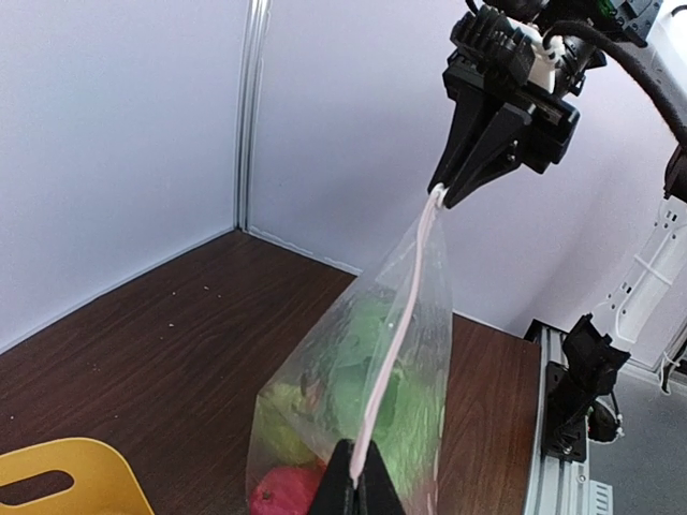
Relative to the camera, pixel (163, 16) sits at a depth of 46.5 cm.
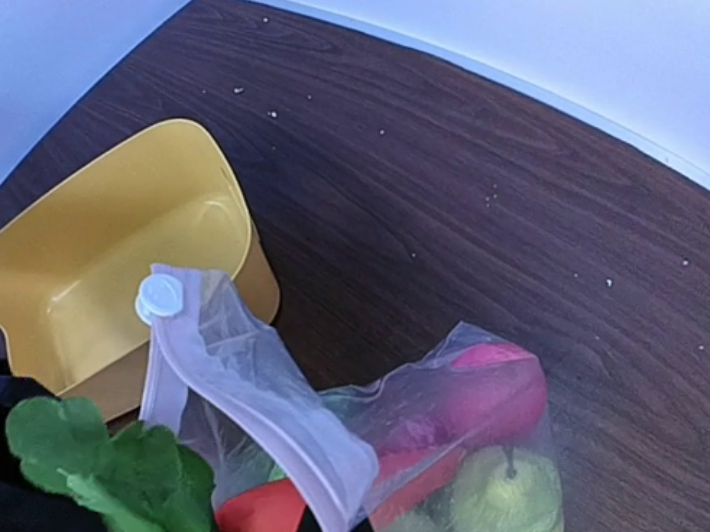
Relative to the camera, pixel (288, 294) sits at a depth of 45.2 cm.
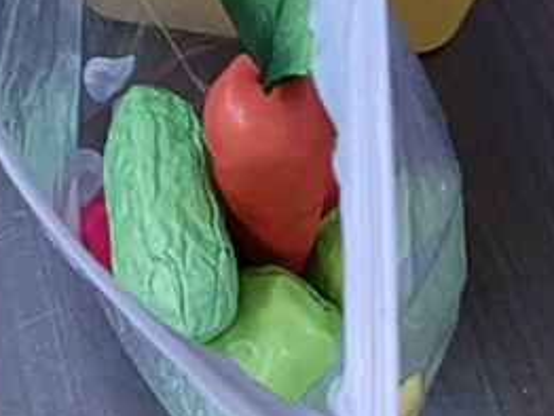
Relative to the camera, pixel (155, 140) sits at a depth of 22.7 cm.
